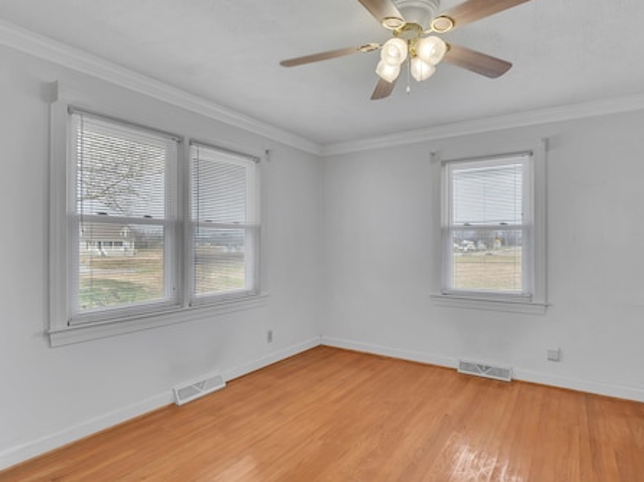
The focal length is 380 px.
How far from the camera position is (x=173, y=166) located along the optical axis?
3269mm

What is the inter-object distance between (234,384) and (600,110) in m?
4.20

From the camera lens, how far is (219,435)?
8.88 ft

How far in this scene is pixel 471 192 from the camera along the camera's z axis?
4.10m

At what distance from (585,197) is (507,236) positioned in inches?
29.2

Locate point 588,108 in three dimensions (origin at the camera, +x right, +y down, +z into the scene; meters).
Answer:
(2.41, -1.20, 3.48)

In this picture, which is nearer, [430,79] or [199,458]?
[199,458]

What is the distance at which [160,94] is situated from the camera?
10.3 feet

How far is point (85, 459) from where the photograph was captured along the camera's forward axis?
94.1 inches

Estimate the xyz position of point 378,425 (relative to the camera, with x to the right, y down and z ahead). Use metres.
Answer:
(0.43, 1.40, 2.87)

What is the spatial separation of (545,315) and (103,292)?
386 cm

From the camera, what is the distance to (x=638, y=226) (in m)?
3.30

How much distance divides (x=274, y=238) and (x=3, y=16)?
2.80m

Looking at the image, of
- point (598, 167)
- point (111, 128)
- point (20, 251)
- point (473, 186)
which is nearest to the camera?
point (20, 251)

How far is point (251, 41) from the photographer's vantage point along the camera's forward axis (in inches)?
96.7

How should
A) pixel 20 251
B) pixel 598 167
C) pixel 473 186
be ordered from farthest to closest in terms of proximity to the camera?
1. pixel 473 186
2. pixel 598 167
3. pixel 20 251

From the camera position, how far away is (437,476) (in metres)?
2.21

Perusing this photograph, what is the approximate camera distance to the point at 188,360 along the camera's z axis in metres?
3.37

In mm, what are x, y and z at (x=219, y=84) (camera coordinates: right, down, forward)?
(-826, -1267, 3140)

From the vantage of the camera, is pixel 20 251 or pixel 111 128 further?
pixel 111 128

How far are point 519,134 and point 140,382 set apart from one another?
4.11 metres

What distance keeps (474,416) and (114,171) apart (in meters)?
3.34
